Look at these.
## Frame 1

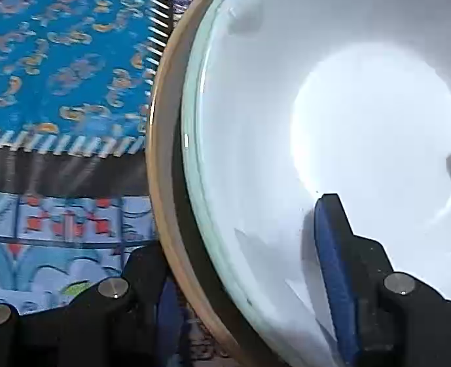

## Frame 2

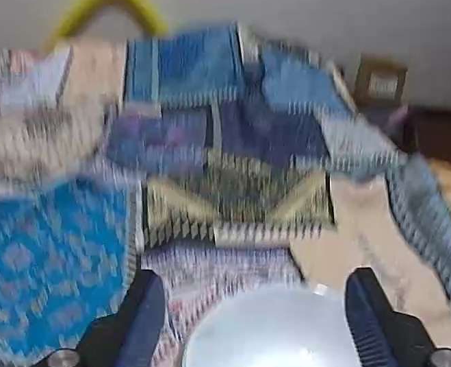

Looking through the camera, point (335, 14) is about 1730 mm away.
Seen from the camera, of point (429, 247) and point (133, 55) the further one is point (133, 55).
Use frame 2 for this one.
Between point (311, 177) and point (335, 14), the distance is 1442 mm.
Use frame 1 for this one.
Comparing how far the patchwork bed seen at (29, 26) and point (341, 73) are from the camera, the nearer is point (341, 73).
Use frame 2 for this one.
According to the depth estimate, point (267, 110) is 766 mm from the camera.
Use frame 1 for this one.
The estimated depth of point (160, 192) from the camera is 89 mm.
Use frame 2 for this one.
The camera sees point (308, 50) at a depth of 986 mm.
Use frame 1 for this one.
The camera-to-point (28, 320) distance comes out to 77 mm.
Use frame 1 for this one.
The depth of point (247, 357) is 87 mm.
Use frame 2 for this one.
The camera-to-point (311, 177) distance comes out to 553 mm.
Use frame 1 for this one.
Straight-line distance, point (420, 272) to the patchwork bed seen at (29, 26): 297 mm.
